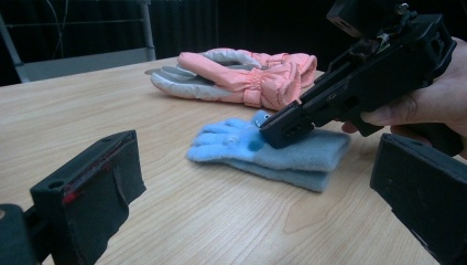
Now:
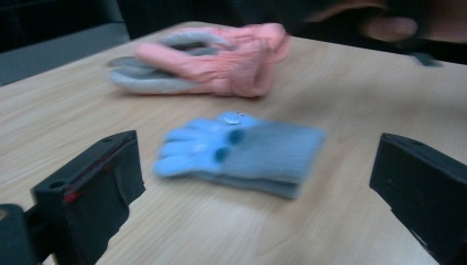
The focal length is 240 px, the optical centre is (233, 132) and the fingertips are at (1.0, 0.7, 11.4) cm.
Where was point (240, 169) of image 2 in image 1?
[271, 159]
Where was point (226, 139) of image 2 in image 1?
[257, 135]
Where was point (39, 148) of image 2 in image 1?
[80, 127]
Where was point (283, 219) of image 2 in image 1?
[309, 207]
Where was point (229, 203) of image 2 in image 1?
[257, 190]
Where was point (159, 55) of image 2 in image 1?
[199, 62]
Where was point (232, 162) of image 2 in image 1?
[263, 153]
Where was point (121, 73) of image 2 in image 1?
[161, 76]
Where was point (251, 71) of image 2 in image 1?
[282, 85]
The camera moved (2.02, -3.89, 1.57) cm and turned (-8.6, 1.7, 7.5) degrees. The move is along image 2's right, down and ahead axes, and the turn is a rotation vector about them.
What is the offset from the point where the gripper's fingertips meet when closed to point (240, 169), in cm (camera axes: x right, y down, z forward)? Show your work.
Same point in image 1: (271, 159)
Lens distortion: small
With the camera's turn undone = (271, 159) rotated by (8.6, -1.7, -7.5) degrees = (264, 118)
Shift in y = 118 - 169 = -51 px
Pixels from centre = 118 - 132 = -14 px
Depth = (focal length × move down - pixels from centre × move ahead) / shift = (240 × (-3.89) - (-14) × 1.57) / (-51) = (-933.6 - (-21.98)) / (-51) = -911.62 / (-51) = 17.9 cm
Right of the camera = (x - centre x) × depth / focal length = (240 - 233) × 17.9 / 240 = 0.5 cm
Down from the camera = (y - centre y) × depth / focal length = (169 - 132) × 17.9 / 240 = 2.8 cm
Offset = (right, down, depth) - fingertips = (0.5, 2.8, 17.9) - (1.0, 0.7, 11.4) = (-0.5, 2.1, 6.5) cm
Would closing now pinch that exact spot? no
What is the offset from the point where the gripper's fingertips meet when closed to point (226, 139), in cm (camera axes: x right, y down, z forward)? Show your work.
Same point in image 1: (257, 135)
Lens distortion: small
With the camera's turn undone = (257, 135) rotated by (8.6, -1.7, -7.5) degrees = (248, 96)
Shift in y = 96 - 139 = -43 px
Pixels from centre = 96 - 132 = -36 px
Depth = (focal length × move down - pixels from centre × move ahead) / shift = (240 × (-3.89) - (-36) × 1.57) / (-43) = (-933.6 - (-56.52)) / (-43) = -877.08 / (-43) = 20.4 cm
Right of the camera = (x - centre x) × depth / focal length = (226 - 233) × 20.4 / 240 = -0.6 cm
Down from the camera = (y - centre y) × depth / focal length = (139 - 132) × 20.4 / 240 = 0.6 cm
Offset = (right, down, depth) - fingertips = (-0.6, 0.6, 20.4) - (1.0, 0.7, 11.4) = (-1.6, -0.1, 9.0) cm
Would closing now pinch that exact spot? no
